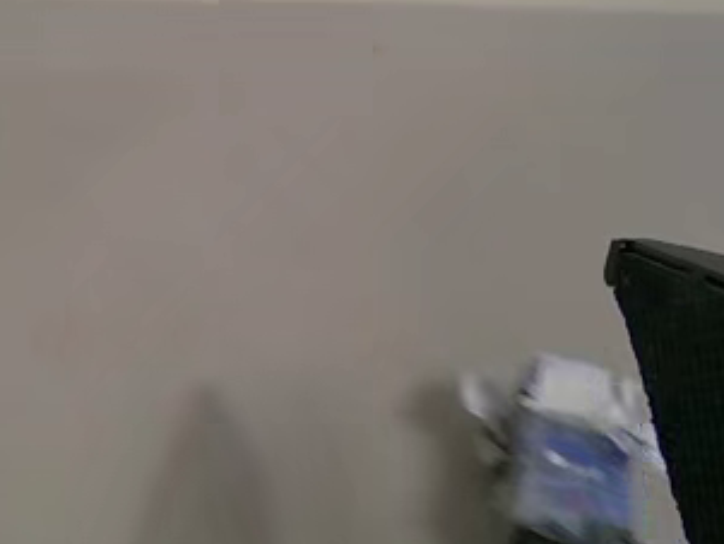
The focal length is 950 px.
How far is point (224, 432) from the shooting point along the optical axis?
16.6cm

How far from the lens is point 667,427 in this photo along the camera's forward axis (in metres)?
0.10

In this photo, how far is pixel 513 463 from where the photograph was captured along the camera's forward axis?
16.5 cm

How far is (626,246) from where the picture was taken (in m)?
0.11

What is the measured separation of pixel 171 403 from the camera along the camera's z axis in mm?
168

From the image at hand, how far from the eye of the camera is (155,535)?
0.15m

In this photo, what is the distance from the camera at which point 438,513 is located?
0.529 feet

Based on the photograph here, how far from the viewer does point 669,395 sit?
9.6 centimetres

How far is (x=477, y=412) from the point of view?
17.4 cm
